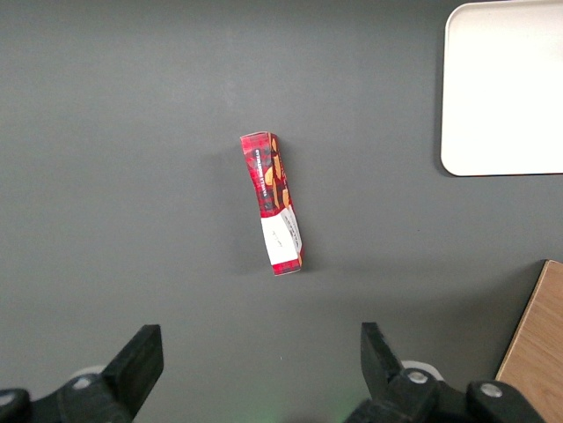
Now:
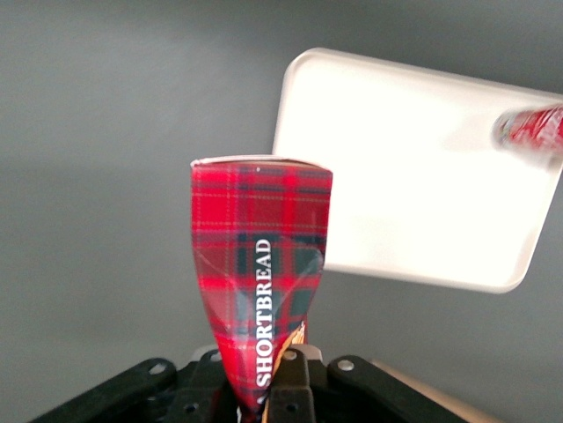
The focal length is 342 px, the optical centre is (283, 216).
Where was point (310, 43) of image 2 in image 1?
[459, 0]
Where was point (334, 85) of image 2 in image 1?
[483, 27]
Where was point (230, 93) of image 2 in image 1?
[402, 52]
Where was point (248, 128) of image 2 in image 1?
[419, 75]
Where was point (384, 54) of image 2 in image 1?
out of view
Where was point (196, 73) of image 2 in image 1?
[376, 43]
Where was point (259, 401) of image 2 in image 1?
moved
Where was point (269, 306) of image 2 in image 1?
moved
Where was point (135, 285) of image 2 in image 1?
[344, 216]
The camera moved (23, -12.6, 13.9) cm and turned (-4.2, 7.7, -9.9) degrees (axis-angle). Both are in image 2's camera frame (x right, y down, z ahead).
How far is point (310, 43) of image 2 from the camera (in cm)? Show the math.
Match in image 1: (459, 0)
Lens distortion: small
Corrected for the turn = (459, 0) rotated by (4.2, -7.7, 9.9) degrees = (446, 9)
Shift in x = 446 - 310 = 136 px
Pixels from centre = 446 - 283 = 163 px
Depth = (focal length × move right - pixels from centre × move ahead) / shift = (342 × 23 - 163 × 13.9) / 136 = (7866 - 2265.7) / 136 = 5600.3 / 136 = 41.2 cm
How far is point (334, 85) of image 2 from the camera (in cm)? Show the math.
Match in image 1: (483, 27)
Lens distortion: small
Corrected for the turn = (483, 27) rotated by (4.2, -7.7, 9.9) degrees = (462, 41)
Shift in x = 462 - 334 = 128 px
Pixels from centre = 462 - 283 = 179 px
Depth = (focal length × move right - pixels from centre × move ahead) / shift = (342 × 23 - 179 × 13.9) / 128 = (7866 - 2488.1) / 128 = 5377.9 / 128 = 42.0 cm
